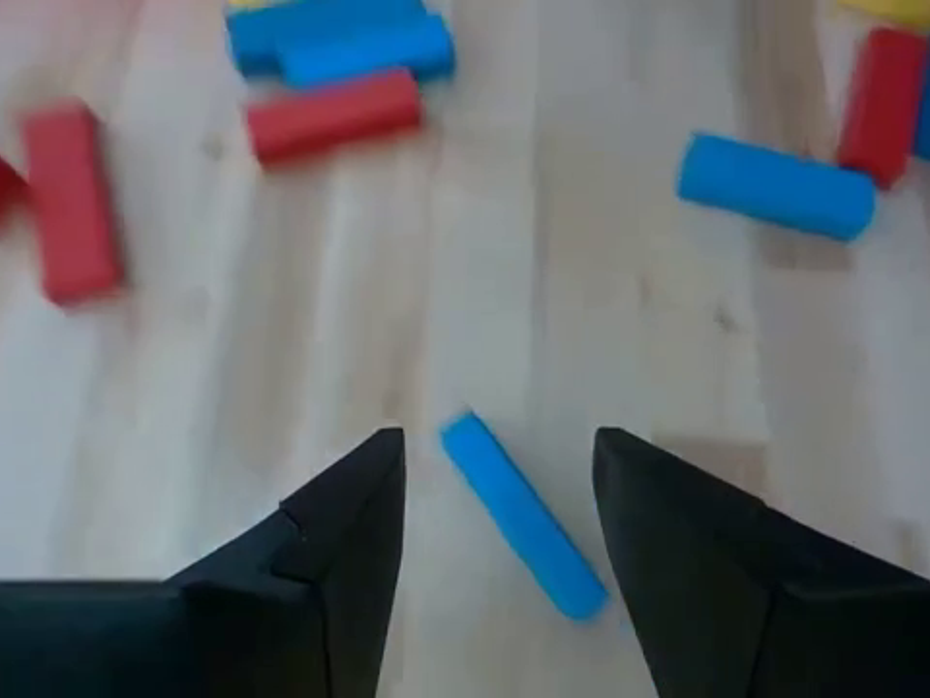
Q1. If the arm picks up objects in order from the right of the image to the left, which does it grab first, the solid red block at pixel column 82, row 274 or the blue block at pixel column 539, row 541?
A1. the blue block

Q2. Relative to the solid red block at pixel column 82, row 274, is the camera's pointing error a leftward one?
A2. no

